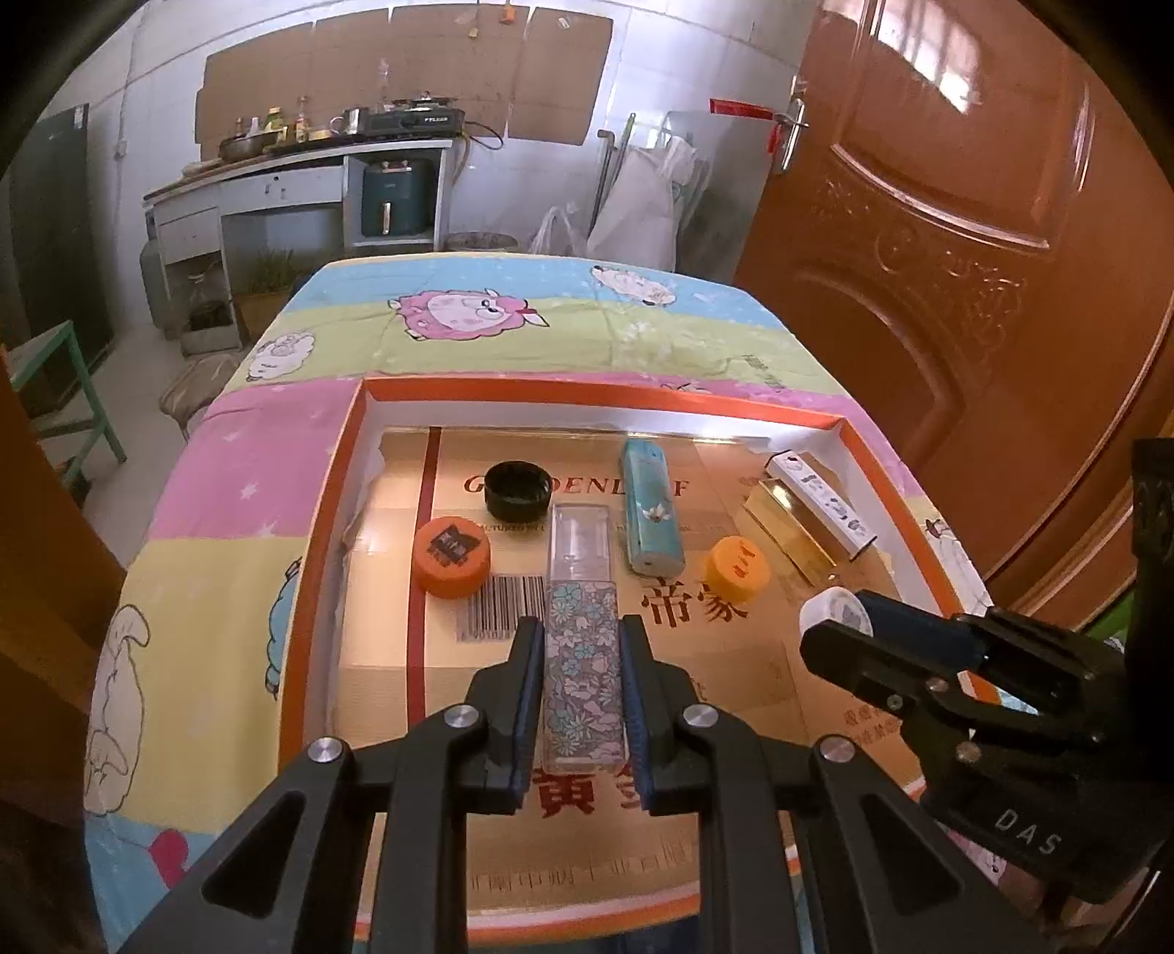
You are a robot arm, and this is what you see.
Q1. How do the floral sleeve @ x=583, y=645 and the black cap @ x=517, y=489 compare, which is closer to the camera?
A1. the floral sleeve

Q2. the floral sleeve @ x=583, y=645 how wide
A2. 0.019 metres

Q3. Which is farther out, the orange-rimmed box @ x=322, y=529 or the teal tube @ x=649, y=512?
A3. the teal tube

